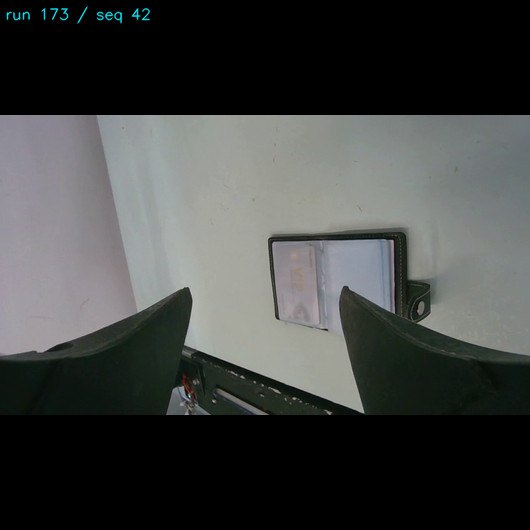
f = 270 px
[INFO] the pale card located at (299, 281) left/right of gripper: right
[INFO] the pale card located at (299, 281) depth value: 301 mm
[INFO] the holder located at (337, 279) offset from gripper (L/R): right 70 mm
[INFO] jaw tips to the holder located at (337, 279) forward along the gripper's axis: 74 mm
